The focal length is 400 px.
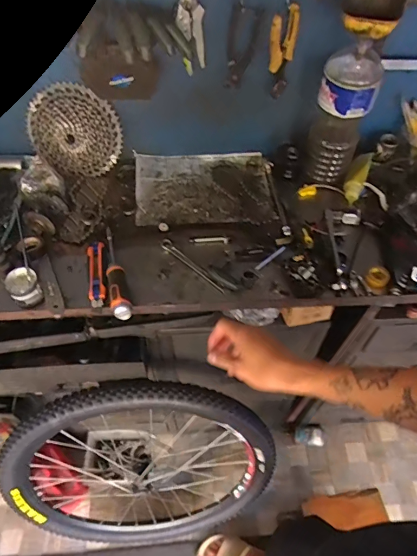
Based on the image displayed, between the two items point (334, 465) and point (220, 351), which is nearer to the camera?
point (220, 351)

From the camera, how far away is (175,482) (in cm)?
116.5

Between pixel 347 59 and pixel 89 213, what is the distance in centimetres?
57.3

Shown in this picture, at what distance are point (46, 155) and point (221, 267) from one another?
0.46 meters

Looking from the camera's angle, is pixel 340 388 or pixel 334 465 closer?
pixel 340 388

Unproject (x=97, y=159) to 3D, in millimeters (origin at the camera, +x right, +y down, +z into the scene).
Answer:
(-242, -258, 875)

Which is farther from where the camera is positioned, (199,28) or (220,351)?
(199,28)

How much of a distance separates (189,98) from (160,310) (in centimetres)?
44.1

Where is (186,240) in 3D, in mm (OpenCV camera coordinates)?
(-46, -75, 812)

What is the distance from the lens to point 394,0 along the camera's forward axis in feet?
2.04

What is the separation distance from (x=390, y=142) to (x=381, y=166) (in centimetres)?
5.8

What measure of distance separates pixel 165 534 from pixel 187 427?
0.33m

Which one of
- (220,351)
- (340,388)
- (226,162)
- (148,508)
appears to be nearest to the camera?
(340,388)

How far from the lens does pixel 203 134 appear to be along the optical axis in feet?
2.99

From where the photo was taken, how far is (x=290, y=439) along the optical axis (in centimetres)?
145.9

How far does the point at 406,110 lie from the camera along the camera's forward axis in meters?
0.84

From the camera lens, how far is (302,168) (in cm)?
87.2

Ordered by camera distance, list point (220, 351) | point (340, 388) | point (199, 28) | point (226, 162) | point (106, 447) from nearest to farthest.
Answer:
point (340, 388) < point (220, 351) < point (199, 28) < point (226, 162) < point (106, 447)

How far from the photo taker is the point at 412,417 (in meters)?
0.42

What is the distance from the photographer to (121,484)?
1.03 metres

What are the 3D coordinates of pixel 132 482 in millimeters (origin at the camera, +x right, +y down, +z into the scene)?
(-194, 526, 1032)

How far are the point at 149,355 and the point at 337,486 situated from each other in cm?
94.7

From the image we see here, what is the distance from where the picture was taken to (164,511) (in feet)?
4.08
